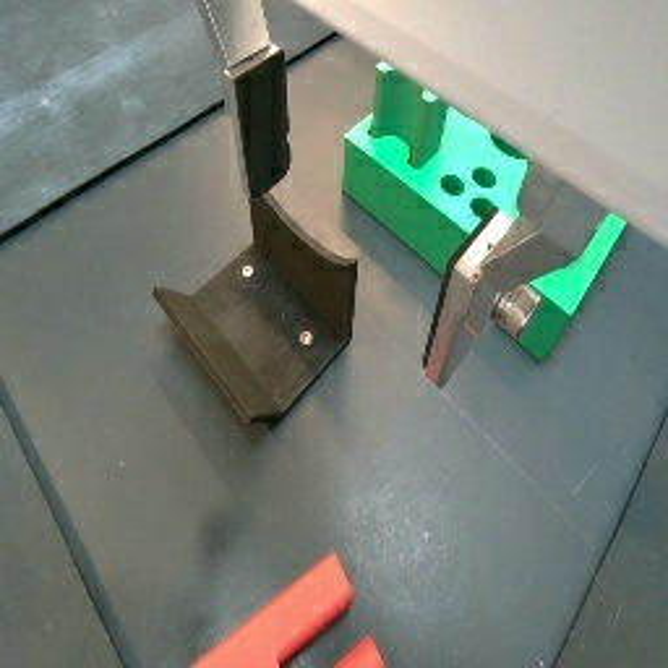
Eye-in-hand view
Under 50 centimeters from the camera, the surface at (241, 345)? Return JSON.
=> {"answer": true}
